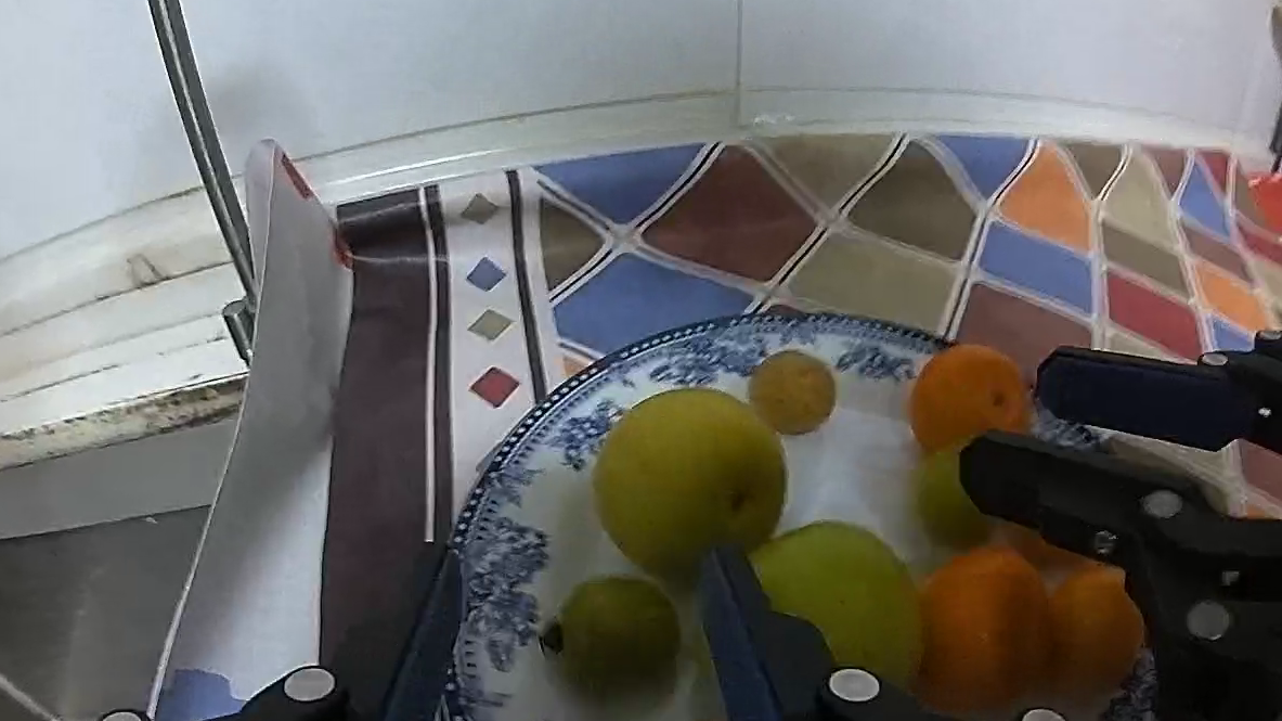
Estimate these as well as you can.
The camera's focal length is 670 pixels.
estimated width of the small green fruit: 29mm
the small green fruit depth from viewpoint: 144mm
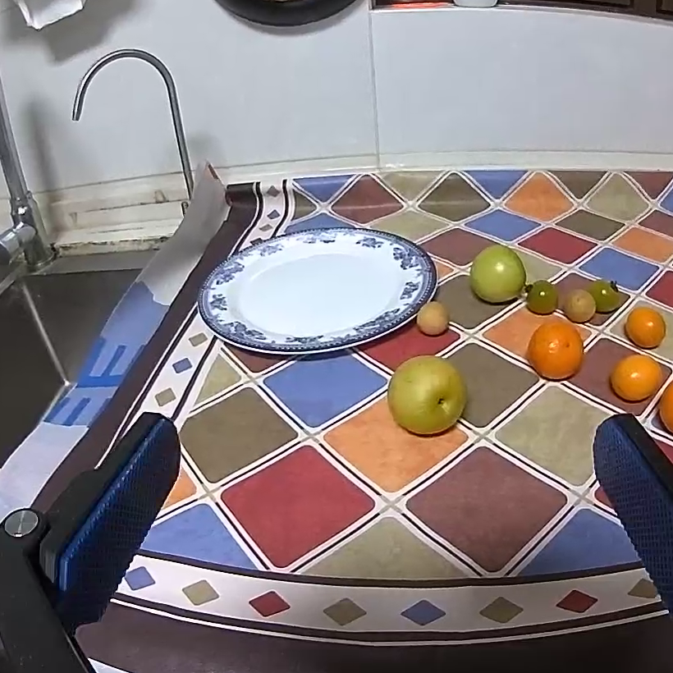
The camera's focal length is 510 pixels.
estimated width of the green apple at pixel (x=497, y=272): 49mm
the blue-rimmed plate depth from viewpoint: 463mm
